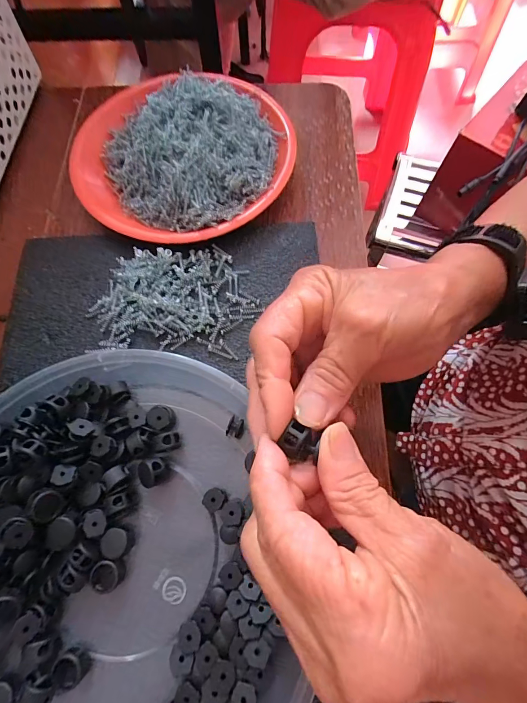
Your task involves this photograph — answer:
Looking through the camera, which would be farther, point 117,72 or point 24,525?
point 117,72

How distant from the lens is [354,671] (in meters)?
0.092

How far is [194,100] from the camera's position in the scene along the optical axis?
0.961ft

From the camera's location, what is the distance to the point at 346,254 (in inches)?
11.67

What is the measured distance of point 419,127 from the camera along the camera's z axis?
1.038m

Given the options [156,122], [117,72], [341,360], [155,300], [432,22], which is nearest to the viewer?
[341,360]

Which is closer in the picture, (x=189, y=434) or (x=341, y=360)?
(x=341, y=360)

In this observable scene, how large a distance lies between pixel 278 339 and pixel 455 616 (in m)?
0.114

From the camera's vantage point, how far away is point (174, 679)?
18.6cm

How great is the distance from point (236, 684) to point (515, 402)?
252mm

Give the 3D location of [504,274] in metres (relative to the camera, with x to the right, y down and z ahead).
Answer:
(0.137, -0.044, 0.194)

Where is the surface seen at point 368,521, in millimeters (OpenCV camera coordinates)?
(39, 64, 128)

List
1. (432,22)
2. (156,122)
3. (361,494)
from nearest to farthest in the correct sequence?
(361,494)
(156,122)
(432,22)

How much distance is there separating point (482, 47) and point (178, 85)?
1097 mm

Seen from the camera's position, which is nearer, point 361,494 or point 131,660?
point 361,494

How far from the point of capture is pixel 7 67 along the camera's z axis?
0.317m

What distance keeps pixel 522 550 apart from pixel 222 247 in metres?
0.315

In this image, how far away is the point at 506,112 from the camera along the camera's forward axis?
46.0 centimetres

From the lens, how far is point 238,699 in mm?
178

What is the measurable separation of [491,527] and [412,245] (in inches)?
17.55

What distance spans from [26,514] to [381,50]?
118.0cm

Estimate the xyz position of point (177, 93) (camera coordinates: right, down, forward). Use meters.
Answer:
(-0.076, -0.228, 0.302)

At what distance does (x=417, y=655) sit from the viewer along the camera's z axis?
0.311 feet
